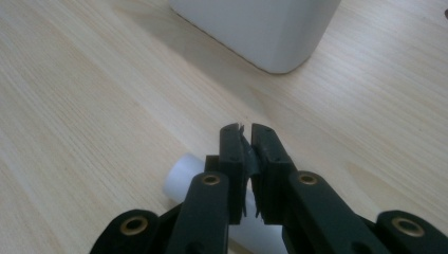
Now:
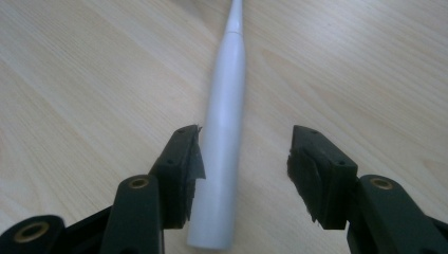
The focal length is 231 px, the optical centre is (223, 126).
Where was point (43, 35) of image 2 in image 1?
[63, 124]
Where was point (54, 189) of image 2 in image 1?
out of view
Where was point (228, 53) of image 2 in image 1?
hidden
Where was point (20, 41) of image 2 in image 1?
[31, 131]
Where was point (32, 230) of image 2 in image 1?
on the gripper
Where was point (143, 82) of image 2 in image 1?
hidden
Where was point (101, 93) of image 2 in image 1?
hidden
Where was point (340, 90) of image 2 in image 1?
out of view
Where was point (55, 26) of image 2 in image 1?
[80, 113]
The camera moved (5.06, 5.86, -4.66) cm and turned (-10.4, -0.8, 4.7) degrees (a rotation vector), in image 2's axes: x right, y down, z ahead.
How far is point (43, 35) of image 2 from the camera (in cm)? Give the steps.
In image 1: (63, 124)
Lens distortion: small
With the camera's turn undone = (63, 124) rotated by (10.4, 0.8, -4.7) degrees = (64, 95)
Shift in y = 95 - 35 = 60 px
Pixels from centre = 95 - 126 = -31 px
Depth = (focal length · move down - pixels from centre · move ahead) / shift = (231 · 5.86 - (-31) · (-4.66)) / 60 = (1353.66 - 144.46) / 60 = 1209.2 / 60 = 20.2 cm
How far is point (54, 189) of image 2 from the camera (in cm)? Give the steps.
In image 1: out of view, so can't triangulate
Estimated depth ≈ 15.1 cm
